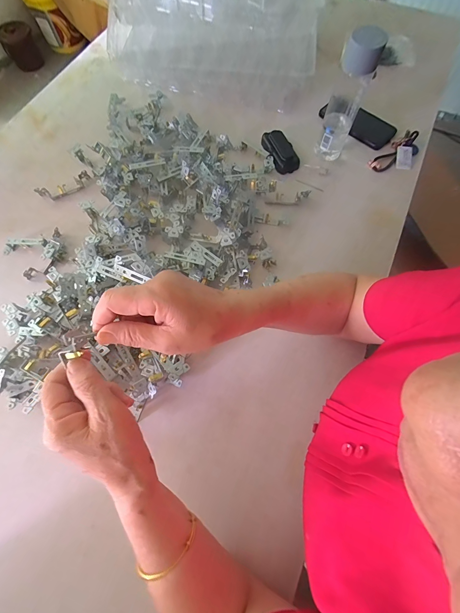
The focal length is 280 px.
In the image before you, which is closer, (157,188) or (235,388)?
(235,388)

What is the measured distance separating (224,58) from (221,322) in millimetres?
642

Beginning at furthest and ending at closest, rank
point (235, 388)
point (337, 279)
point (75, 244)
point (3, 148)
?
point (3, 148)
point (75, 244)
point (235, 388)
point (337, 279)

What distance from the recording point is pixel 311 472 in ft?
0.99

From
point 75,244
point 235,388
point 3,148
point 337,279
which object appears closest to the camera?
point 337,279

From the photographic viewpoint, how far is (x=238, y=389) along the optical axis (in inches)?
16.87

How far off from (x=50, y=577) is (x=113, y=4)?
3.287 ft

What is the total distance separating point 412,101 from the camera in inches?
31.74

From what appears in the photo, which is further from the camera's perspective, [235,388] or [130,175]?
[130,175]

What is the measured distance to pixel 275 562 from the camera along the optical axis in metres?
0.35

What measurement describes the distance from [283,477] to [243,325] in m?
0.26

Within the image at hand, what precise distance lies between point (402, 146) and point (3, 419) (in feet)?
2.97

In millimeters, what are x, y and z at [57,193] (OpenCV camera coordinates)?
(-351, -230, 561)

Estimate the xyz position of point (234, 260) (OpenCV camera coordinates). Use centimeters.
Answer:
(0.8, -8.2, 48.7)

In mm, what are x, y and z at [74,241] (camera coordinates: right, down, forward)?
(-300, -125, 530)

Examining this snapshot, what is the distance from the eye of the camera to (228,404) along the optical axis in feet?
1.38

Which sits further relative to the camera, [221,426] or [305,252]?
[305,252]

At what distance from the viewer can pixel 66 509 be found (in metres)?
0.39

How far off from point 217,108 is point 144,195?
0.30m

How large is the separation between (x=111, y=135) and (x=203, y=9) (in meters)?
0.30

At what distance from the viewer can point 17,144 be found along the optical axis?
0.62 meters

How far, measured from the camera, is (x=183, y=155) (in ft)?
1.94

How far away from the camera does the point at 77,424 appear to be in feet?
0.80
